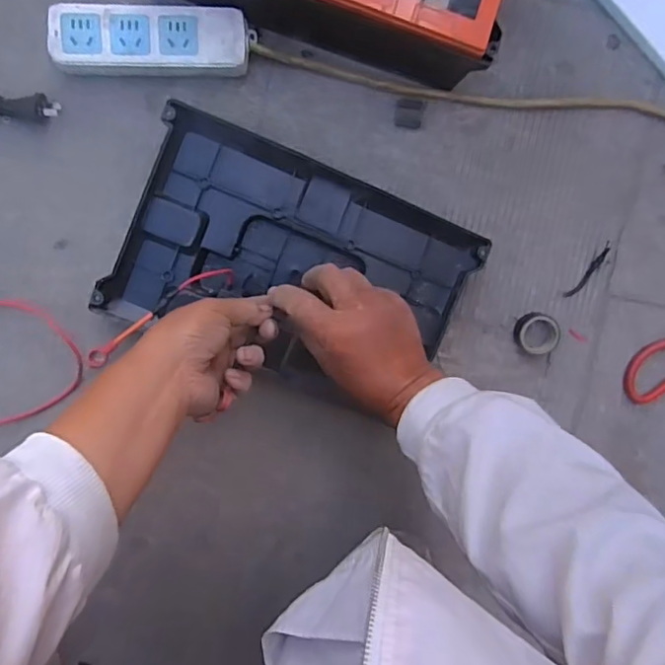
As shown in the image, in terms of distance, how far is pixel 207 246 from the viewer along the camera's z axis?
541mm

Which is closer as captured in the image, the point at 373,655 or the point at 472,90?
the point at 373,655

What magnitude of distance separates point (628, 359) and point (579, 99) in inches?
11.07

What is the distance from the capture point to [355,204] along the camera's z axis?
1.835 feet

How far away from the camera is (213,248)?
0.54 meters

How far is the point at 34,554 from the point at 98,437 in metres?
0.08

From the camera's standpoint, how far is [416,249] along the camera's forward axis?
0.57 m

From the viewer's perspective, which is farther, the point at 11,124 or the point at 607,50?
the point at 607,50

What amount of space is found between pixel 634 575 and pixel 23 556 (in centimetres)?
30.3

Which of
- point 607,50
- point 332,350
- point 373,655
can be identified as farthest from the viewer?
point 607,50

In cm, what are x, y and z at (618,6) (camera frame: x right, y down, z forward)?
(29.3, -33.4, 58.0)

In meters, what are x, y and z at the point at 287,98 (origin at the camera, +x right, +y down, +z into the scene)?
(-0.044, -0.231, 0.557)

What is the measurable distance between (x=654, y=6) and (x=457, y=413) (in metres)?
0.51

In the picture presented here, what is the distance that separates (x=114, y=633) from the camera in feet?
1.96

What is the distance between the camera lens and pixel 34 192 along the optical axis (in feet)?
1.75

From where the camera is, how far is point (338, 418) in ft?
1.90

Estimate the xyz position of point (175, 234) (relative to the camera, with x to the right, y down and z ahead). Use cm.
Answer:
(-14.9, -9.3, 53.8)

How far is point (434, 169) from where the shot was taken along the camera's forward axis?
0.58m

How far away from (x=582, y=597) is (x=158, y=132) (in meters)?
0.51

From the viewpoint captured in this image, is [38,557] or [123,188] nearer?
[38,557]

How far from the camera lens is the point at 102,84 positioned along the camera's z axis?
20.95 inches

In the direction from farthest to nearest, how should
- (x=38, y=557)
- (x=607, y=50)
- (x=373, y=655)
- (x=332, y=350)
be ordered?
(x=607, y=50) → (x=332, y=350) → (x=38, y=557) → (x=373, y=655)
